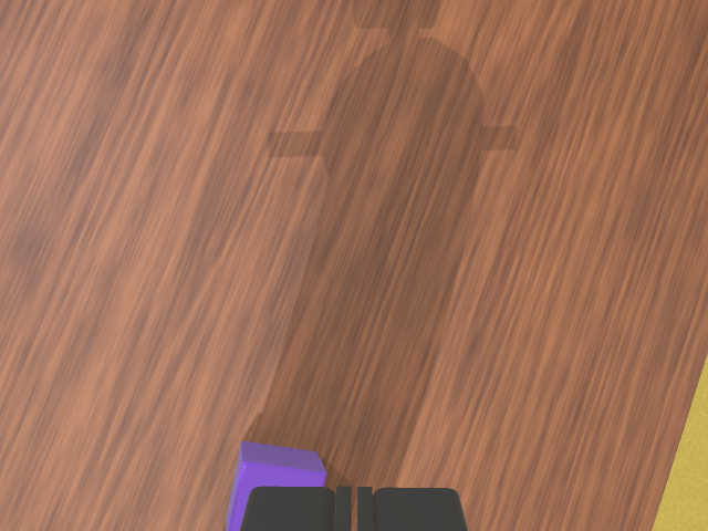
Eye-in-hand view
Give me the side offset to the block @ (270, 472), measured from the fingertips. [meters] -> left by 0.040 meters
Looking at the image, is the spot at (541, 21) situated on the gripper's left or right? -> right
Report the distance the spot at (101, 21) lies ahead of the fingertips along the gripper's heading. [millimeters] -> about 264 millimeters
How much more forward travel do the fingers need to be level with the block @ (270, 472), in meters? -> about 0.176 meters
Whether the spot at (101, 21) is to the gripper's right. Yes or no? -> no
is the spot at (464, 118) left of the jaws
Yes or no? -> no
